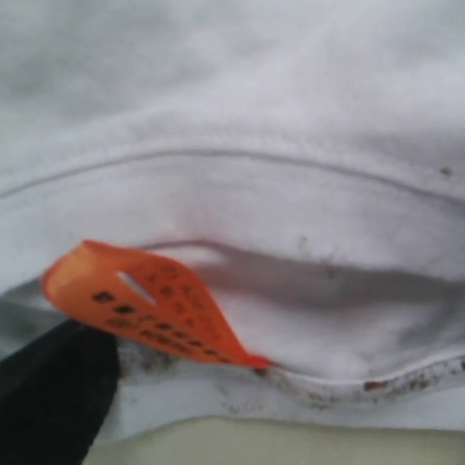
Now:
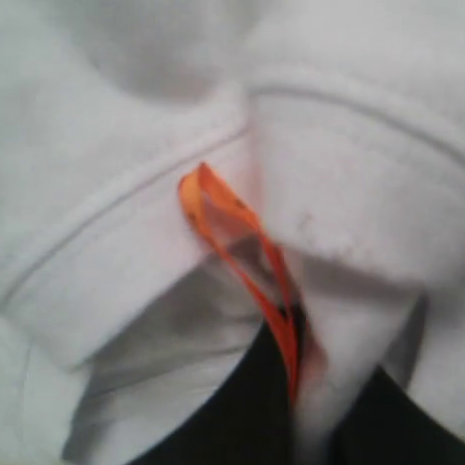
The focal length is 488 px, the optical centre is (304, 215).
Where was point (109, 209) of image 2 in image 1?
out of view
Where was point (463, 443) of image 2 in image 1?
on the gripper
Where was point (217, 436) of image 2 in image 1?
on the gripper
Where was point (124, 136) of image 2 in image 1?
out of view
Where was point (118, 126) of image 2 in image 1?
out of view
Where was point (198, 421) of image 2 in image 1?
on the gripper
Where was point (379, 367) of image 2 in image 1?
on the gripper
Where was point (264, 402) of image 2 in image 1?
on the gripper
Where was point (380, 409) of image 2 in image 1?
on the gripper
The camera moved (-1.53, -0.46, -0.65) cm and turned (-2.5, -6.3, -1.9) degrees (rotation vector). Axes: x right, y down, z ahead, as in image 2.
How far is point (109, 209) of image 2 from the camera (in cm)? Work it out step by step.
In image 1: out of view, so can't triangulate
Estimated depth ≈ 10.1 cm
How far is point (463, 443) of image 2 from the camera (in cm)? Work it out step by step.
In image 1: it moves with the camera, so can't triangulate
Estimated depth ≈ 6.6 cm
